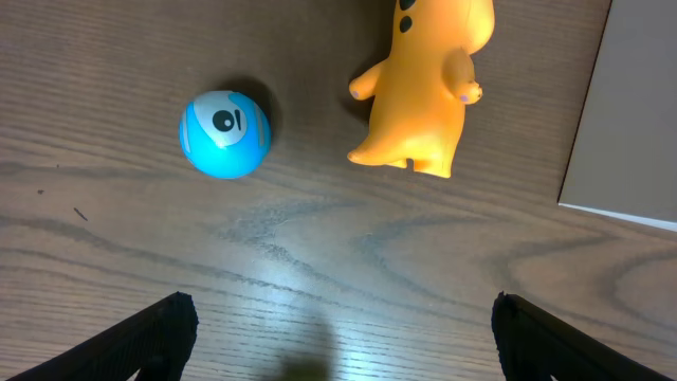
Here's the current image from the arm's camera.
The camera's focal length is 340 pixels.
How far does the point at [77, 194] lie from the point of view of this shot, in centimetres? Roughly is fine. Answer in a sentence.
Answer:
By my estimate, the point at [77, 194] is 26 cm from the camera.
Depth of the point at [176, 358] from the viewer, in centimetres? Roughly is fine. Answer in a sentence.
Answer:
The camera is separated from the point at [176, 358] by 9 cm.
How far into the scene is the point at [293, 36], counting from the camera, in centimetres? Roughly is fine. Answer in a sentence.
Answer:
In this image, the depth of the point at [293, 36] is roughly 26 cm.
